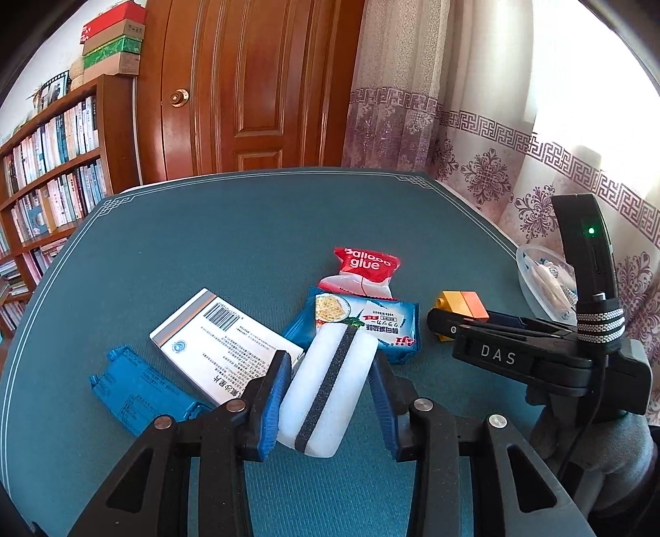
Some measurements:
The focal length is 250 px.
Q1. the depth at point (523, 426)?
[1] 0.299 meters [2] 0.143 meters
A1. 2

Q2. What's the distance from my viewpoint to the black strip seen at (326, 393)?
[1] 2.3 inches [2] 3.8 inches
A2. 2

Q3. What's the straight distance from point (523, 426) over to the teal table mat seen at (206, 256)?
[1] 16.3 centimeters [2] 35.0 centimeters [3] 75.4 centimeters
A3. 2

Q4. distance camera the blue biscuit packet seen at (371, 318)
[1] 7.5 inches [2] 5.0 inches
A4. 1

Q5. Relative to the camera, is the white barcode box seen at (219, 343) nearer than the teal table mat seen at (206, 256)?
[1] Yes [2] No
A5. 1

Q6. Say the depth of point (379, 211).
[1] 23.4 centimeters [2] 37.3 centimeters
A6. 2

